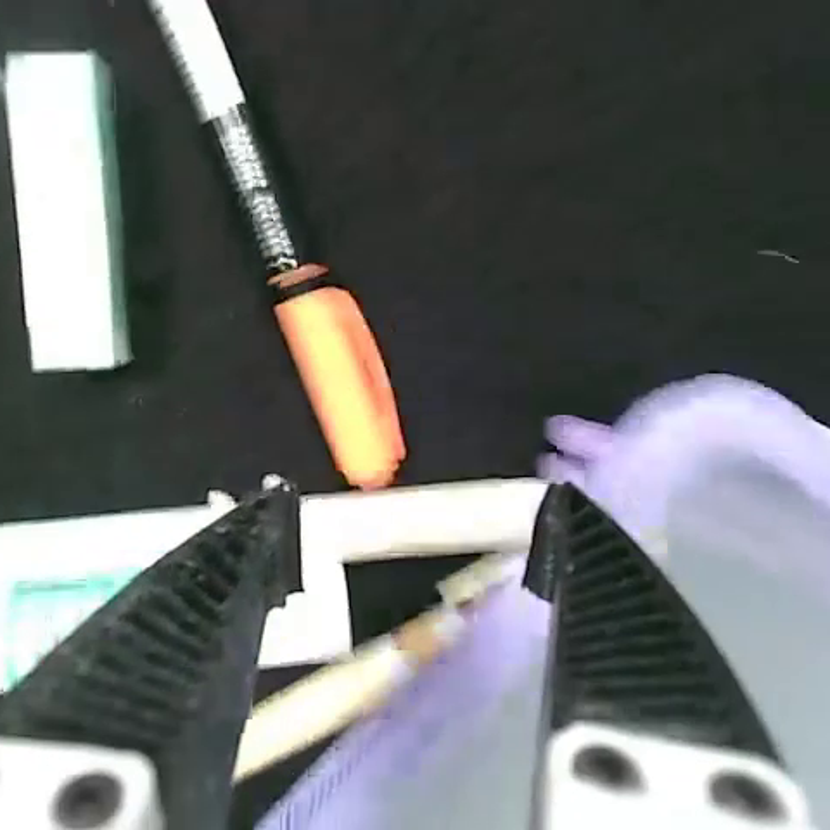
The camera's distance to the small eraser comes out to seventeen centimetres.
The distance from the camera to the pen seen at (331, 341) is eighteen centimetres.
Taking its longest dimension, the small eraser measures about seven centimetres.
A straight line from the pen seen at (331, 341) to the small eraser seen at (57, 90) would be eight centimetres long.
